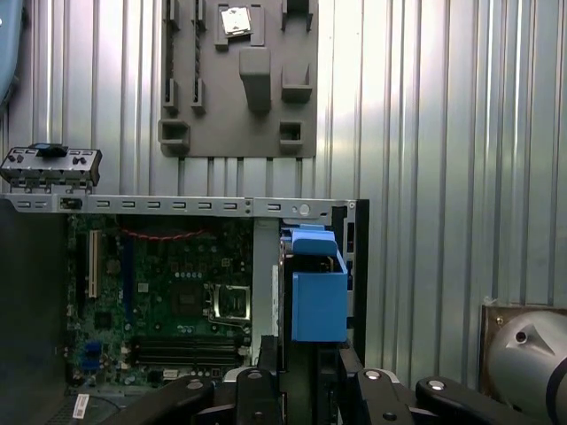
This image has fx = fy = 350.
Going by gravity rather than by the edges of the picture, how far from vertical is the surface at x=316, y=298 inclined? 88°
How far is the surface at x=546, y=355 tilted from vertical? 8°
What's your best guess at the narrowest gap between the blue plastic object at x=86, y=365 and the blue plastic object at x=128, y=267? 6.5 cm
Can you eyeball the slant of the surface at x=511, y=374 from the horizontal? 73°
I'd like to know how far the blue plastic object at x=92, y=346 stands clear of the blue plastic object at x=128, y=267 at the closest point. 4.5 cm
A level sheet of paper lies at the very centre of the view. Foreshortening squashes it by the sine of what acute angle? 89°
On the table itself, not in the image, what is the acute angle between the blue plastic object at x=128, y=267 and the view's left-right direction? 89°
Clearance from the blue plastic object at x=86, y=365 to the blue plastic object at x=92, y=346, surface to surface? 1.0 cm
